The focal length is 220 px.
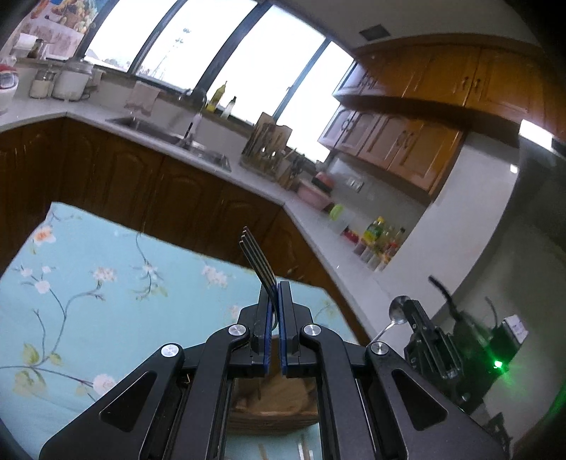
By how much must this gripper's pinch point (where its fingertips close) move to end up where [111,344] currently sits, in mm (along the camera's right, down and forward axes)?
(-213, 114, 69)

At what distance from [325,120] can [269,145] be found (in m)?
0.659

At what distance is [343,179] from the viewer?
5.336ft

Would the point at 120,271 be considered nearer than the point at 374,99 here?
Yes

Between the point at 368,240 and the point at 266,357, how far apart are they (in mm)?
1170

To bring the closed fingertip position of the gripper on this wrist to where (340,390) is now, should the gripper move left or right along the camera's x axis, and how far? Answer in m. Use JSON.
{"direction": "right", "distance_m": 0.020}

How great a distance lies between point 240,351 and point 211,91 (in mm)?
1702

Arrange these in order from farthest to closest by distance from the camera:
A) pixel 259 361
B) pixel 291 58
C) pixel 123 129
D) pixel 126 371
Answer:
pixel 291 58 > pixel 123 129 > pixel 126 371 > pixel 259 361

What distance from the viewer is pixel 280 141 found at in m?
1.421

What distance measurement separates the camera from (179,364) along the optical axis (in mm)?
62

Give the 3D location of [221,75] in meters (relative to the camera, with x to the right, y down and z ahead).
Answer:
(-0.382, -1.151, 1.279)

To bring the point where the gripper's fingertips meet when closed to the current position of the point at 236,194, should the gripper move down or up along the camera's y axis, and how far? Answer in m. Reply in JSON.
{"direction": "up", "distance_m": 0.226}

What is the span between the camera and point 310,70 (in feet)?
4.657

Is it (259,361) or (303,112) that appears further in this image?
(303,112)

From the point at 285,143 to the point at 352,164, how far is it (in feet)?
1.799

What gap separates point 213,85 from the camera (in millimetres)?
1299

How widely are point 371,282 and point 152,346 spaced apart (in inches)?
33.46

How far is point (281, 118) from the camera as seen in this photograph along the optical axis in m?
1.561

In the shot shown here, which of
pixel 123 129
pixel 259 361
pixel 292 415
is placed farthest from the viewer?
pixel 123 129

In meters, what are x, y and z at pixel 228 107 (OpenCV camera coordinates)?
(-0.318, -0.887, 1.350)

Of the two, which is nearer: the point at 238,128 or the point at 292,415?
the point at 292,415

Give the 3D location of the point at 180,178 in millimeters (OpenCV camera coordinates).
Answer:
(-456, -262, 989)

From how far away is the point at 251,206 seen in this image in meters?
1.143

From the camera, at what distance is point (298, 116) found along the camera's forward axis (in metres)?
1.588

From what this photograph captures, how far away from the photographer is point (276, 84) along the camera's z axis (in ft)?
4.663

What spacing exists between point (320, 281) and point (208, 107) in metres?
1.330

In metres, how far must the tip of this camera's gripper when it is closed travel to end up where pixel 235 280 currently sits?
0.367
